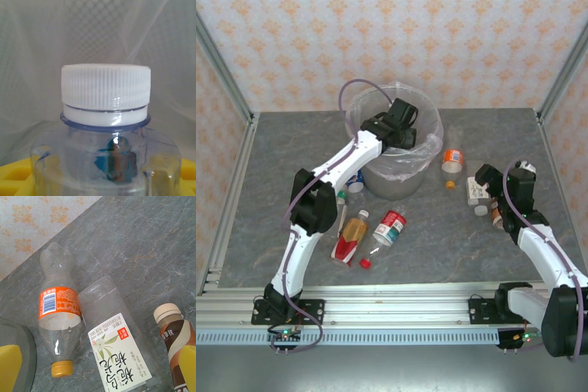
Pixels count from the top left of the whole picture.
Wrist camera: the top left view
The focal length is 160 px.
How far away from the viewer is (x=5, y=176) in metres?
0.07

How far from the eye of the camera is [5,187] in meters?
0.06

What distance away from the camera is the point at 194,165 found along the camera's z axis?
0.232 feet

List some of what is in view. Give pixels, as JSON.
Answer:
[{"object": "white-capped clear bottle", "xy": [106, 122]}, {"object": "translucent bag", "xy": [33, 41]}]

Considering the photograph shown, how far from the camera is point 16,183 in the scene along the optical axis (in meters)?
0.06
